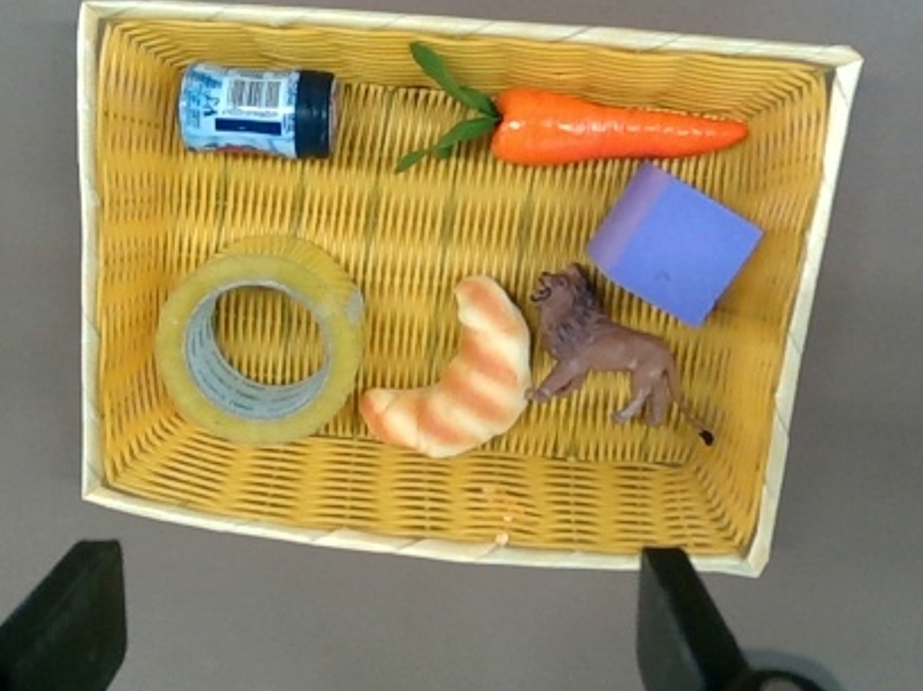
1. At what distance from the camera does the tape at [252, 413] appear, in metres?
0.493 m
2. At what distance from the camera does the purple block at [672, 245] appear, in metres?
0.458 m
3. At what distance from the camera does the adjacent croissant at [479, 397] appear, in metres?
0.500 m
4. At what distance from the camera does the carrot at [536, 125] appear, in metres?
0.467 m
5. Is the carrot at [536, 125] sitting left or right of the fingertips?
Right
6. Which way and how far, horizontally and vertically, to line the fingers up with the purple block at [672, 245], in metres?
Right: 0.131 m, up: 0.027 m
